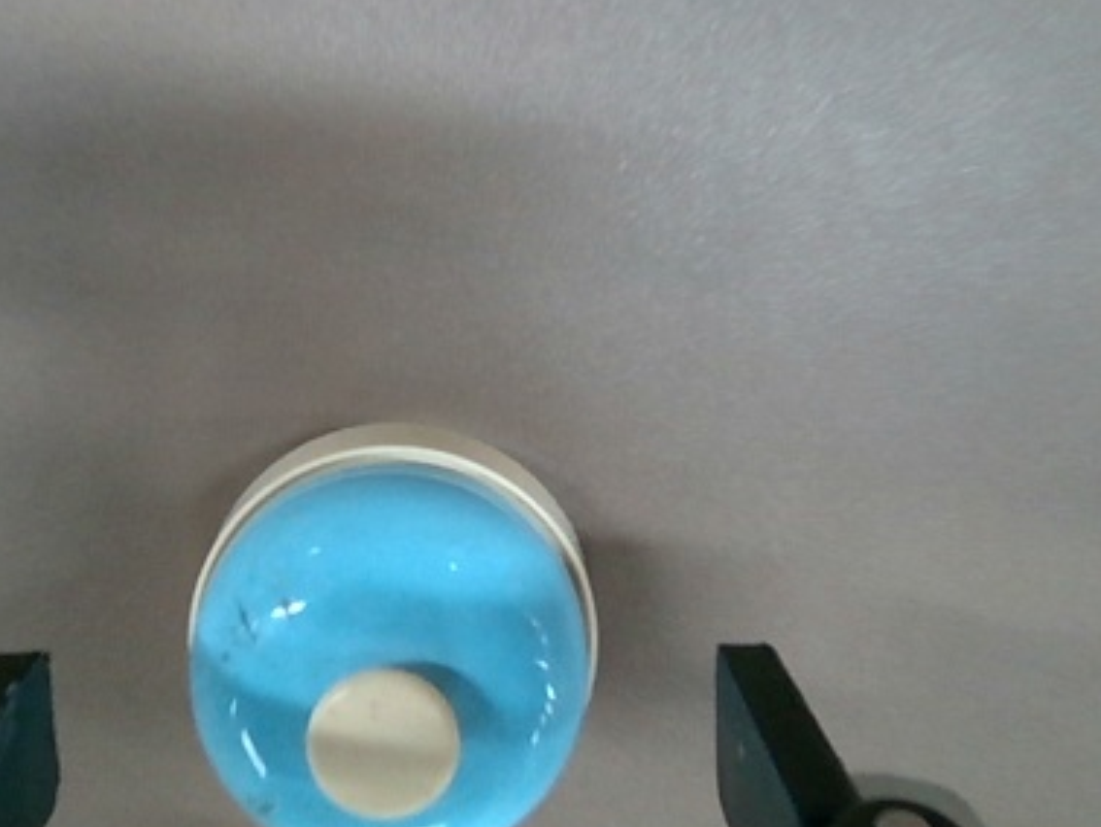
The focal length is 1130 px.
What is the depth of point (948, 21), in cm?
17.2
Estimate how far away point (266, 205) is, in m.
0.176
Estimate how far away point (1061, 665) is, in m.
0.183
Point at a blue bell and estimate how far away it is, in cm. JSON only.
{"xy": [388, 694], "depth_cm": 14.3}
